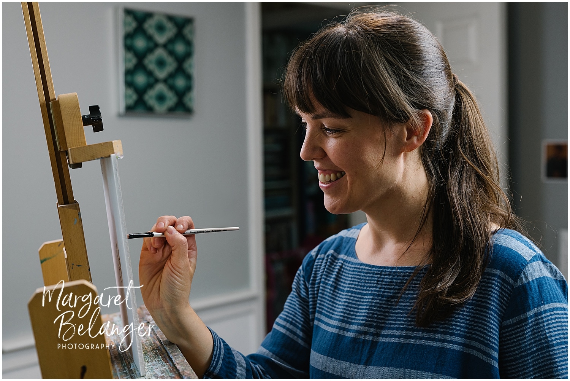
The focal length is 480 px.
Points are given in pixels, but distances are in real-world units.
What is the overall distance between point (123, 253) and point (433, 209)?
0.60 meters

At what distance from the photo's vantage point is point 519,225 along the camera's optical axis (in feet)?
3.23

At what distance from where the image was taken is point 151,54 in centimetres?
201

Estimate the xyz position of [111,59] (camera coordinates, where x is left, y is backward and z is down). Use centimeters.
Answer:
(70, -192, -53)

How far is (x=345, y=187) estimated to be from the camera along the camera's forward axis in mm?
873

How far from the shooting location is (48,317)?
1.70 ft

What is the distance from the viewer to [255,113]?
233 centimetres

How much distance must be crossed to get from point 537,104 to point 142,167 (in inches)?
72.4

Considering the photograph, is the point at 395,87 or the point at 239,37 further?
the point at 239,37

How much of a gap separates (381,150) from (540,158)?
70.0 inches

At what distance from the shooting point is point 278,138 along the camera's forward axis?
11.9 feet

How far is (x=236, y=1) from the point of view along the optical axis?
2232 mm

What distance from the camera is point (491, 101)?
2293mm

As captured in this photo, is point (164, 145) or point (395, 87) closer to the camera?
point (395, 87)

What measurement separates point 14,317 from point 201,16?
1445 millimetres

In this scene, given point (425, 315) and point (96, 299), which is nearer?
point (96, 299)

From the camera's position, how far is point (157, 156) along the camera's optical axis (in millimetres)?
2041

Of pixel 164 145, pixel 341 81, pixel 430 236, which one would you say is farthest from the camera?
pixel 164 145

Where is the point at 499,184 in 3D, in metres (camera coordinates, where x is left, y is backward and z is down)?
(-0.45, -1.01, -0.01)

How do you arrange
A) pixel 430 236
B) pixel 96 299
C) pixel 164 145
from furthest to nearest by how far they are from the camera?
pixel 164 145, pixel 430 236, pixel 96 299

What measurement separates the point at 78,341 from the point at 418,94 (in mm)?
658

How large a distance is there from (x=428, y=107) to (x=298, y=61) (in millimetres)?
253

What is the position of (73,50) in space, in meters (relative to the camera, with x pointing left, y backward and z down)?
(0.81, -1.83, -0.53)
